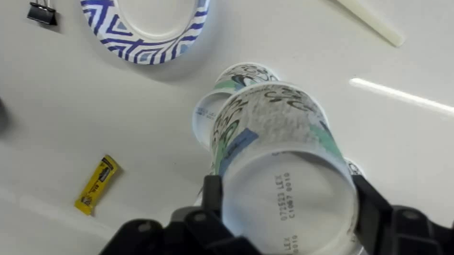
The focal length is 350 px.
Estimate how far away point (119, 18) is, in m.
0.416
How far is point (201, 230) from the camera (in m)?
0.114
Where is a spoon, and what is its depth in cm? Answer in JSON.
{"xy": [384, 31], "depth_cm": 35.2}
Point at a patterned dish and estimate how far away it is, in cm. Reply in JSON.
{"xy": [138, 50], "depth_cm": 40.0}
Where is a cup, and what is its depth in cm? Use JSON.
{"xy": [289, 191], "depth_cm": 14.8}
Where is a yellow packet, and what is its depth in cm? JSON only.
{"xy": [106, 168], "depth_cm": 49.4}
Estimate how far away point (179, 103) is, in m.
0.438
